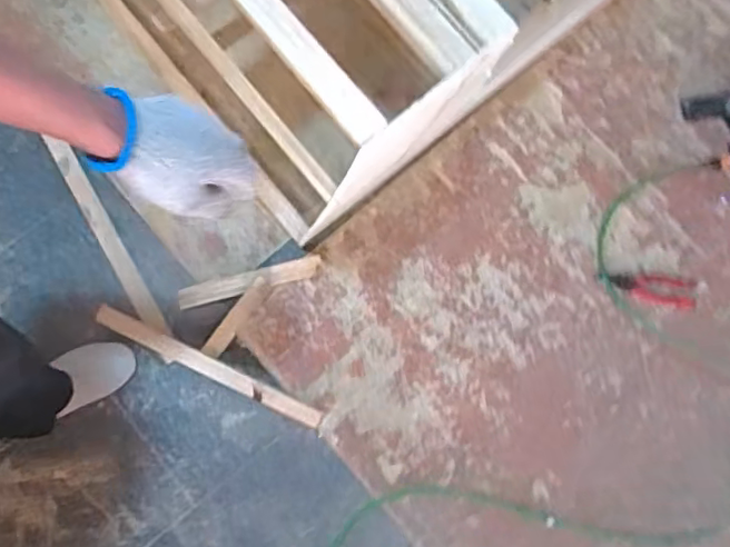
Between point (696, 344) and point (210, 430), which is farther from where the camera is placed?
point (696, 344)

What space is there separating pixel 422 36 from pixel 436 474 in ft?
2.66

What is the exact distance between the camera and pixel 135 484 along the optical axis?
1146mm

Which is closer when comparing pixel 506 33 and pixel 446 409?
pixel 506 33

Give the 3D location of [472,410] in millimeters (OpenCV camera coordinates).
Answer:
(188, 249, 1259)

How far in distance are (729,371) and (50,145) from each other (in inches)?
52.04

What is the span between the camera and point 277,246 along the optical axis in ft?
4.01

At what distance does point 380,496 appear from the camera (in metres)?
1.22

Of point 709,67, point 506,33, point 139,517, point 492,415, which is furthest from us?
point 709,67

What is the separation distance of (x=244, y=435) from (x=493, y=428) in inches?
17.83

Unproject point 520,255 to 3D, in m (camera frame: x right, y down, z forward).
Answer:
(0.287, -0.036, 1.327)

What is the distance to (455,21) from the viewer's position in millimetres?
695

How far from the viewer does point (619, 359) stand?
1317 millimetres

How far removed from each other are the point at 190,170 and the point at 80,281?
0.79 metres

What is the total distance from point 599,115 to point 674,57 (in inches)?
7.65

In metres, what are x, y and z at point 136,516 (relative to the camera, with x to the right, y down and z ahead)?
(-0.405, 0.431, 1.141)

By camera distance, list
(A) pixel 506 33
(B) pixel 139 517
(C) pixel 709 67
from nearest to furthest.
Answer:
(A) pixel 506 33 < (B) pixel 139 517 < (C) pixel 709 67

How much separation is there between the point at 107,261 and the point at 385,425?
0.59 meters

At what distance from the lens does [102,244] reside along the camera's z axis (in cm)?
117.7

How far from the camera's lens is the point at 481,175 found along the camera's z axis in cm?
132.2

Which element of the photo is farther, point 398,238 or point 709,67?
point 709,67

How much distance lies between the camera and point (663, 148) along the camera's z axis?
137.9 cm

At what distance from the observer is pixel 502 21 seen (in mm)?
703
